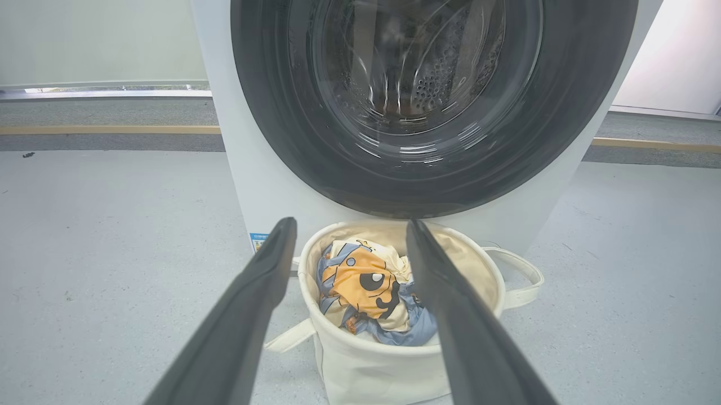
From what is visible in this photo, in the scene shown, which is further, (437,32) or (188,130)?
(188,130)

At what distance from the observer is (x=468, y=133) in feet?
1.486

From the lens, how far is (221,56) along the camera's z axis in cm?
37.5

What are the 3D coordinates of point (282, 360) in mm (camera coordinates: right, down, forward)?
(-136, 302, 509)

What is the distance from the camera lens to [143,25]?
106.7 centimetres

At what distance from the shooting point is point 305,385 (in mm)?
477

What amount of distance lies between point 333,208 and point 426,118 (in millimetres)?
228

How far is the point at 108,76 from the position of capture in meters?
1.169

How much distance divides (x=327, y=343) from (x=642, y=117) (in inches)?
72.64

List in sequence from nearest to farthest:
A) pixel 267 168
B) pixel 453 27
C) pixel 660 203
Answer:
pixel 453 27
pixel 267 168
pixel 660 203

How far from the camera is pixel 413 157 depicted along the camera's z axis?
477 millimetres

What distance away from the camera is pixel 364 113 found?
0.456 m

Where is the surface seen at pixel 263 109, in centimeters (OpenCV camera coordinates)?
(-13.0, -12.2, 39.1)

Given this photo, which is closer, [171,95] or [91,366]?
[91,366]

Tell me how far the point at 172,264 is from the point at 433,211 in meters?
0.639

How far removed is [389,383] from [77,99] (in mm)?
1592

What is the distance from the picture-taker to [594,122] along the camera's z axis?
1.378 ft
